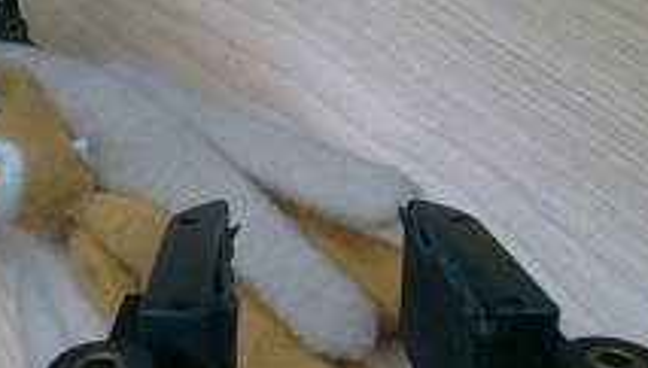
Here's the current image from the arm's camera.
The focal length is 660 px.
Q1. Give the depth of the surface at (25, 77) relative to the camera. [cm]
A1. Close to 18.6 cm.

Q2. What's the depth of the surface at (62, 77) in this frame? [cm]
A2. 18.8 cm, roughly.

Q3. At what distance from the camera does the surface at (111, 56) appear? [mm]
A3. 262 mm.

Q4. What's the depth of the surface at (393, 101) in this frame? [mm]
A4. Estimated at 233 mm.

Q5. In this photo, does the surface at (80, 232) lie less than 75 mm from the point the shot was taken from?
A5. no

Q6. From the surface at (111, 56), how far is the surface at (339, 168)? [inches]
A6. I get 4.7 in.

